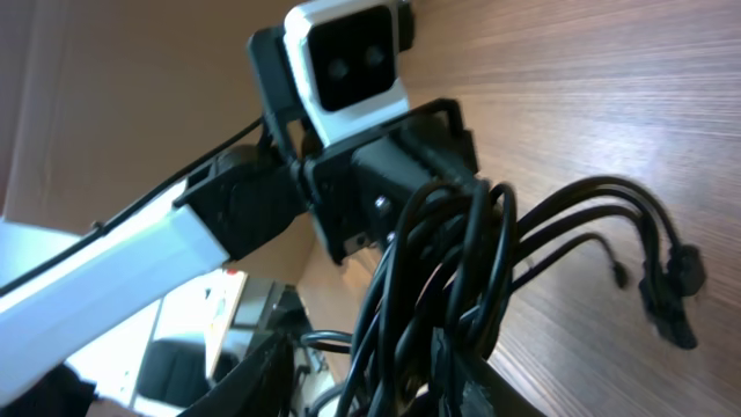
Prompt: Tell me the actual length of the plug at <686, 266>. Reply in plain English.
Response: It's about 0.033 m long.

